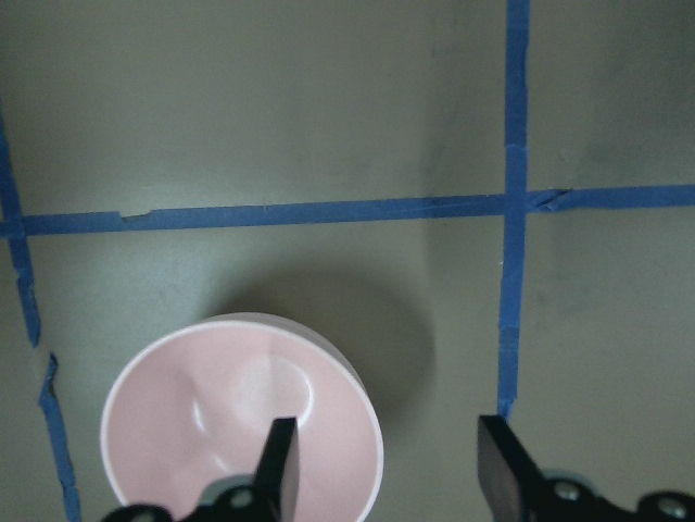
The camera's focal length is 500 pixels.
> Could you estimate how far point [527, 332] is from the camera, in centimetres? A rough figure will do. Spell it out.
twenty-five centimetres
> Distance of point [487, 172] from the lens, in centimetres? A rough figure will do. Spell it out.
twenty-three centimetres
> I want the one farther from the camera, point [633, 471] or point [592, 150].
point [633, 471]
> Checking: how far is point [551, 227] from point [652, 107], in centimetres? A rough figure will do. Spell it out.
seven centimetres
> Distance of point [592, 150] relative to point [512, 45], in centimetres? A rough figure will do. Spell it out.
six centimetres
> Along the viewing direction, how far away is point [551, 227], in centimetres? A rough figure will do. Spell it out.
twenty-four centimetres
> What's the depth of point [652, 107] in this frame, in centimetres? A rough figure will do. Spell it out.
twenty-two centimetres
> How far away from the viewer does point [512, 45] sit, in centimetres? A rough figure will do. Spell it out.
twenty-two centimetres
